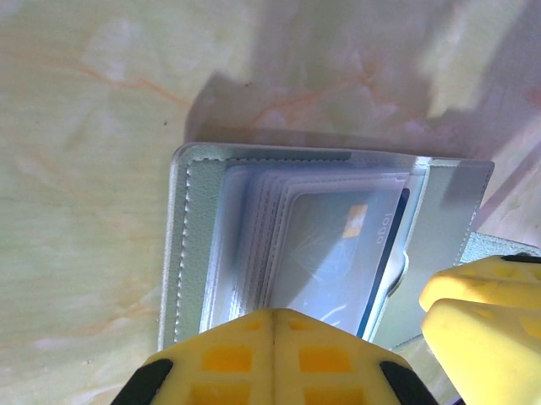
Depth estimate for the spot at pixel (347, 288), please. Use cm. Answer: 11.4
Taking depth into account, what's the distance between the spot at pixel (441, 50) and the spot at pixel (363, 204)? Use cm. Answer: 6.7
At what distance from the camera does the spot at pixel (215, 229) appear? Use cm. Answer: 8.1
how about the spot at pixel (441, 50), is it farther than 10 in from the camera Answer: No
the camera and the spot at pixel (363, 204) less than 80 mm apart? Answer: No
